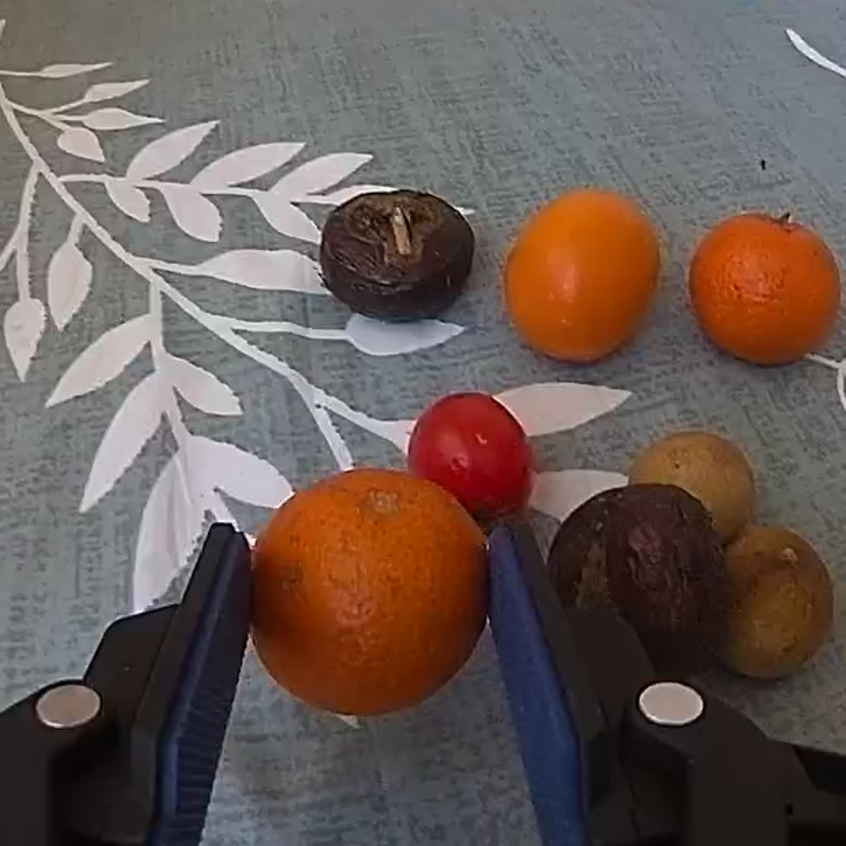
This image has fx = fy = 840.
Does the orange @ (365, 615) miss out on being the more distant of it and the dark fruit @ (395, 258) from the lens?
Yes.
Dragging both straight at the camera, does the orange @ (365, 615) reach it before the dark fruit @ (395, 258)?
Yes.
